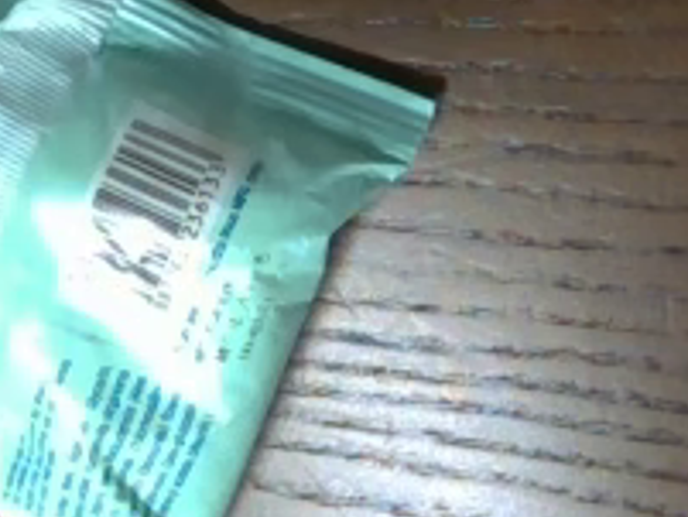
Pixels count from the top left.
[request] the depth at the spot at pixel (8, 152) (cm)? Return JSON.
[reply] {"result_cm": 14.0}
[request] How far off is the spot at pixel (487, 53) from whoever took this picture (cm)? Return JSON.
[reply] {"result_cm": 14.0}
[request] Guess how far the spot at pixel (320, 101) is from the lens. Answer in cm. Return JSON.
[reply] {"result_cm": 14.3}
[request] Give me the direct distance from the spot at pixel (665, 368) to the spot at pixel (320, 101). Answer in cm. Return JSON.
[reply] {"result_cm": 5.5}
